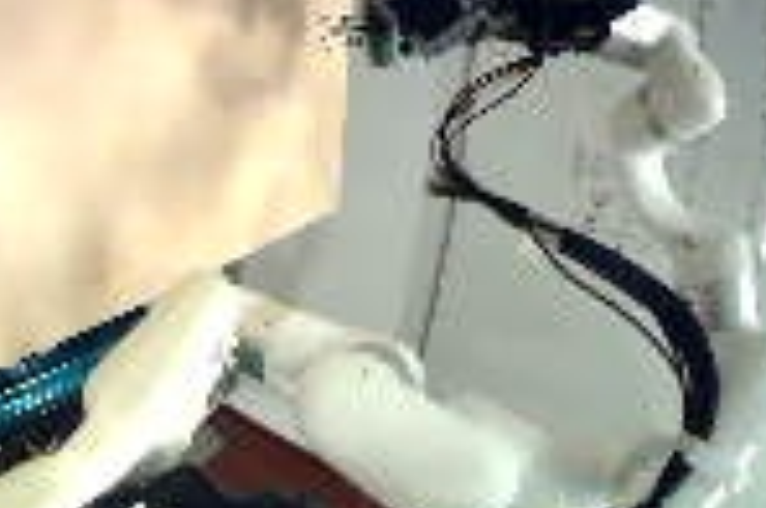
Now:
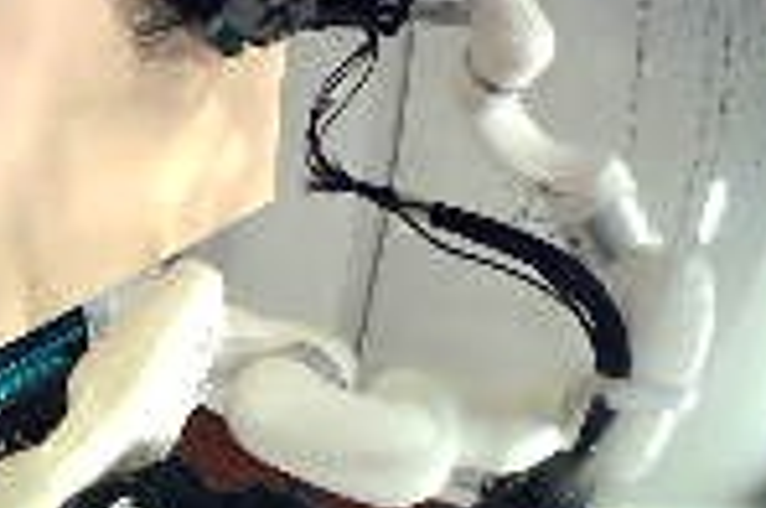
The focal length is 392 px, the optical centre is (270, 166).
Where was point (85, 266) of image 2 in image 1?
[138, 271]
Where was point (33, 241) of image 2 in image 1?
[87, 242]
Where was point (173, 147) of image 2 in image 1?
[230, 153]
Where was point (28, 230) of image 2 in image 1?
[82, 231]
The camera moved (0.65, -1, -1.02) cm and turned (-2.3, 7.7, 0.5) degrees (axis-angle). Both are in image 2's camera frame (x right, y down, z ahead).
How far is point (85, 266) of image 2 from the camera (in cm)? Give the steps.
In image 1: (138, 271)
Lens distortion: too large to triangulate
Estimated depth ~ 35.9 cm
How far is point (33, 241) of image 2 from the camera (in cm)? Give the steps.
In image 1: (87, 242)
Lens distortion: too large to triangulate
Estimated depth ~ 30.3 cm
